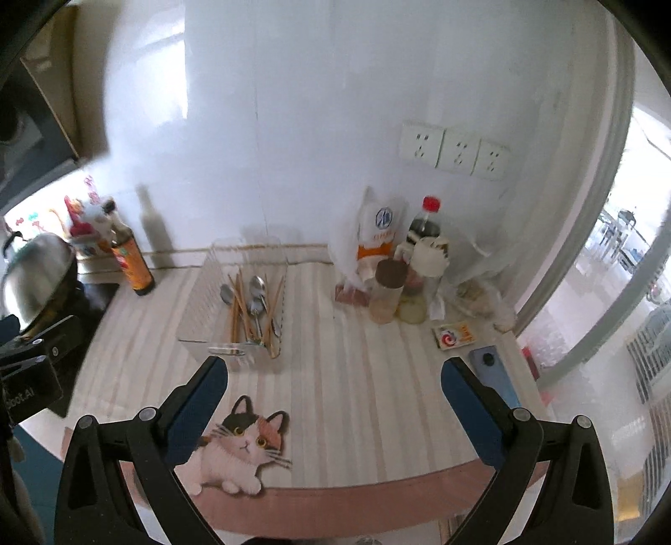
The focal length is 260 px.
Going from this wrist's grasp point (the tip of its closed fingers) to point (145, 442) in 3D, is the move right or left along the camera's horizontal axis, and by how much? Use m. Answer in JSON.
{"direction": "left", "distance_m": 0.051}

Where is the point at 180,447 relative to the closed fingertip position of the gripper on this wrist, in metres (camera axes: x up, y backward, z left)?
(-0.013, 0.071, 0.047)

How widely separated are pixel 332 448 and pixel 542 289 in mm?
509

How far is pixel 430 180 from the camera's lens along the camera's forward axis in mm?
423

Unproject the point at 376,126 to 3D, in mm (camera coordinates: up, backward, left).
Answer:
(264, -357, -75)

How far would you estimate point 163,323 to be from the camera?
0.423 meters

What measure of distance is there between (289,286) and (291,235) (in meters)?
0.103

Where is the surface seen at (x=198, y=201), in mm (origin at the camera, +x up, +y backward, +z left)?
(171, -437, 258)

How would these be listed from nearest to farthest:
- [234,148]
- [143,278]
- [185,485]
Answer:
[185,485] → [234,148] → [143,278]

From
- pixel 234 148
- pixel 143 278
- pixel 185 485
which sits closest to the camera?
pixel 185 485

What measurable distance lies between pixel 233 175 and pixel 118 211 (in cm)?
31.1

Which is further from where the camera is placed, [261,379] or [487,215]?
[487,215]

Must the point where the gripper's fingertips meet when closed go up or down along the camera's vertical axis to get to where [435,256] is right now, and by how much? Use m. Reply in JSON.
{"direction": "up", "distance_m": 0.084}

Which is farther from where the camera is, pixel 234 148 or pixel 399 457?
pixel 234 148

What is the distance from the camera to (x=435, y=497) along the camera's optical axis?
233mm

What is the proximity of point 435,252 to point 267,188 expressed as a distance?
0.308 metres

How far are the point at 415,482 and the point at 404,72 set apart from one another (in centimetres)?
59.1

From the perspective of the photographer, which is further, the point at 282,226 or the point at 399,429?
the point at 282,226

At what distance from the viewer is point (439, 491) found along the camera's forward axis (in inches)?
9.40

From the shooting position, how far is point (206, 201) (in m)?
0.440

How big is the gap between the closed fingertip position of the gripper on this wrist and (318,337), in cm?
29.3

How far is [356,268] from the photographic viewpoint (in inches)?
17.37

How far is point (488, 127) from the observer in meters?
0.332

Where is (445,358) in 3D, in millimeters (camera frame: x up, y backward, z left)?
(-118, -388, -192)

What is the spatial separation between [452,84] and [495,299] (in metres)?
0.396

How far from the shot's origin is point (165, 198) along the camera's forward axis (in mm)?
422

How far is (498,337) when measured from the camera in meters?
0.409
